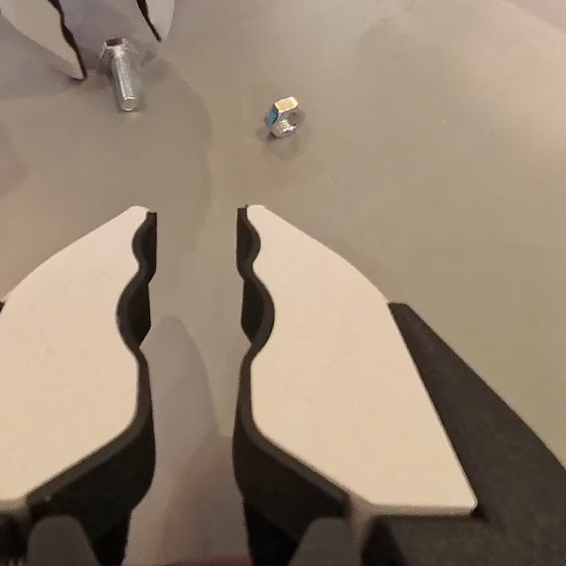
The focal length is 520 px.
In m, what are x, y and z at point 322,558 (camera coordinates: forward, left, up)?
(0.060, -0.003, -0.029)

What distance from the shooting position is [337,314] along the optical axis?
9.5cm

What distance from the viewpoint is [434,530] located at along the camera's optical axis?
2.59 inches

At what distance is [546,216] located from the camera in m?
0.232

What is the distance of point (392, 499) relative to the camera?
0.222ft

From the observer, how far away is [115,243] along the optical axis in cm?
10.4

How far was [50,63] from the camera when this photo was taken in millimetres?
260

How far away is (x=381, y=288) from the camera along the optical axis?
0.210 meters

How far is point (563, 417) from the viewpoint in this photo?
19.3 cm

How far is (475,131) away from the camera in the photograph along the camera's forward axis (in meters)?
0.253
